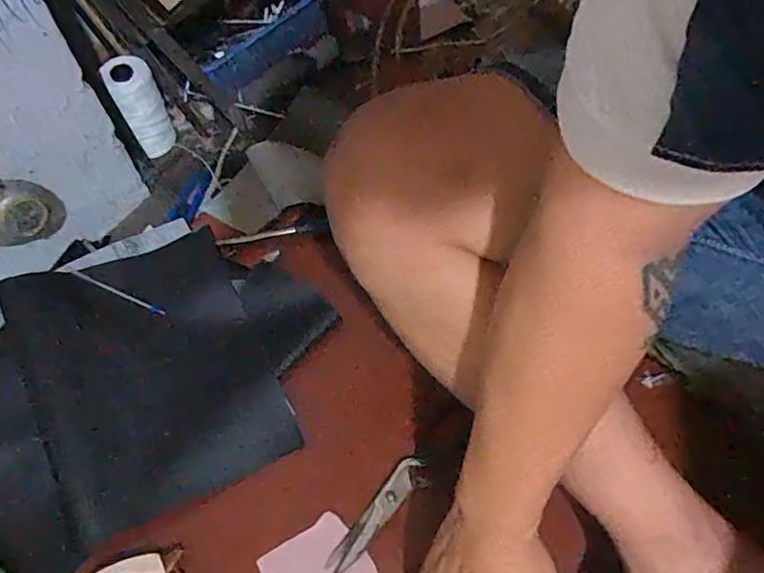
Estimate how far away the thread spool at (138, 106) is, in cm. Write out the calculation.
Endpoints: (116, 56), (165, 154)
True span ≈ 15.1 cm
Span in pixels = √((165 - 116)² + (154 - 56)²) = 110 px
Focal length ≈ 570 px
Depth = focal length × true span / span in pixels = 570 × 15.1 / 110 = 78.2 cm
